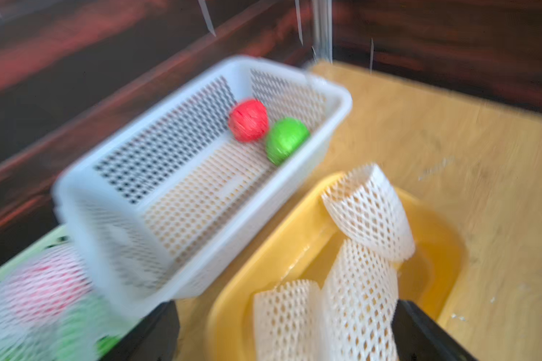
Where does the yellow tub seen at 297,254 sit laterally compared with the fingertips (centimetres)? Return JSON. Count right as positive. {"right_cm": 2.1}
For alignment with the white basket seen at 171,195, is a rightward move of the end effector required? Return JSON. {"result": false}
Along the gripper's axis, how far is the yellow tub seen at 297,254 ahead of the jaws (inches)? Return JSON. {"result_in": 6.6}
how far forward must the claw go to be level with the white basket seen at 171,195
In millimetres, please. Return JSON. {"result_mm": 283}
